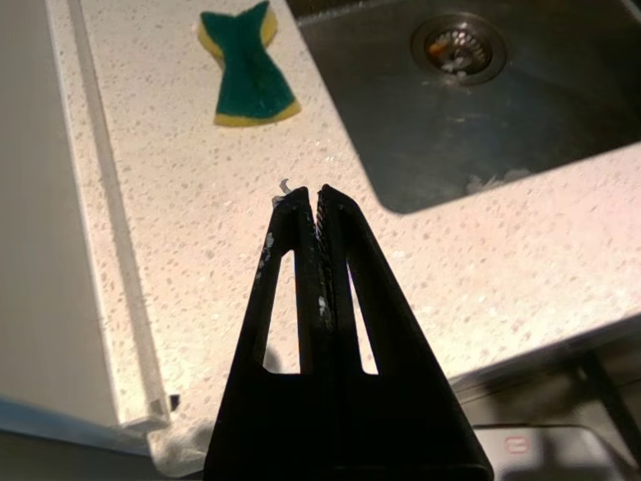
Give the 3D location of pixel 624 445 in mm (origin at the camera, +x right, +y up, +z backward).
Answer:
(461, -313, -867)

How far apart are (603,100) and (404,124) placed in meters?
0.220

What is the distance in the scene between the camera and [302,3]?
659 mm

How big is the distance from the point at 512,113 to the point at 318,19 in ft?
0.865

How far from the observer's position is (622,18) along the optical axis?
673mm

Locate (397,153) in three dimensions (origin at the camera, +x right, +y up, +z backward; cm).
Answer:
(8.4, 9.7, -60.7)

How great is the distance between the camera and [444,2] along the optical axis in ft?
2.283

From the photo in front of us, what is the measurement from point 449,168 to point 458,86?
4.66 inches

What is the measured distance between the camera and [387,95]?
2.120 feet

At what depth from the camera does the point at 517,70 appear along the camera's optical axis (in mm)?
651

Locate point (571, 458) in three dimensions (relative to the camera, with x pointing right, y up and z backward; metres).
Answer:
(0.376, -0.329, -0.849)

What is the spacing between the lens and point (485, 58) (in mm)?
659

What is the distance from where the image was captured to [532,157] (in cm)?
59.7

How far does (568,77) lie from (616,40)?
80mm

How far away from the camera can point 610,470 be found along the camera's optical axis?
847 millimetres

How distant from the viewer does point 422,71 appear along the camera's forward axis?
66.0 centimetres
